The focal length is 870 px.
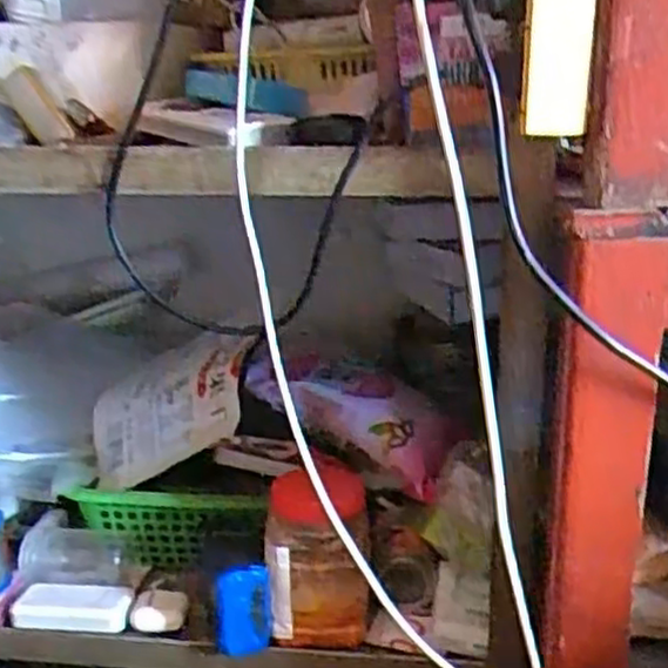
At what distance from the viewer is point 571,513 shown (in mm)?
496

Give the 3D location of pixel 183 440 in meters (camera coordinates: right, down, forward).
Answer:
(-0.126, 0.090, 0.727)

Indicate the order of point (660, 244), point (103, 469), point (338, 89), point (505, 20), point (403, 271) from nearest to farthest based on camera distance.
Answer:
point (660, 244) → point (505, 20) → point (338, 89) → point (103, 469) → point (403, 271)

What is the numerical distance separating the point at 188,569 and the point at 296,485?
186 mm

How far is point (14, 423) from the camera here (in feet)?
2.62

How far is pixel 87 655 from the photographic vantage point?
0.69m

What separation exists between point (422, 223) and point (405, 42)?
0.27m

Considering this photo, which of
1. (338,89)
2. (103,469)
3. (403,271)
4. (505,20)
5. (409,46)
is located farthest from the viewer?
(403,271)

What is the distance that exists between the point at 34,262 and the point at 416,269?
0.51 meters

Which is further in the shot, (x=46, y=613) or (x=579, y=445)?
(x=46, y=613)

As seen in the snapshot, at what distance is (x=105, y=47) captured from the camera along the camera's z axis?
668 mm

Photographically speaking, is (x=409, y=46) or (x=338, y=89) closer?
(x=409, y=46)

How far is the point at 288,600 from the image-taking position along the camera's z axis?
2.112 feet

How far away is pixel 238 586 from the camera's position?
0.63 metres

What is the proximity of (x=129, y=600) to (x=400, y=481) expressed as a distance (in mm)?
244

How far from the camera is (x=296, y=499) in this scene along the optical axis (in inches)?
25.46

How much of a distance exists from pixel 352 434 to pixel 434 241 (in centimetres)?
21.6

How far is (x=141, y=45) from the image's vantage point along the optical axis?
66.2cm

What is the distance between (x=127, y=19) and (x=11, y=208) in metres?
0.48

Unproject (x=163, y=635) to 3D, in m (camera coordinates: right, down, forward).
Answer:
(-0.135, 0.240, 0.678)

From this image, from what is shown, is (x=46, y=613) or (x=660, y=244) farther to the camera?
(x=46, y=613)

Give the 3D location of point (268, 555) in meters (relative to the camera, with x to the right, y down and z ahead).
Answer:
(-0.049, 0.166, 0.641)

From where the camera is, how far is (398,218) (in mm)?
861
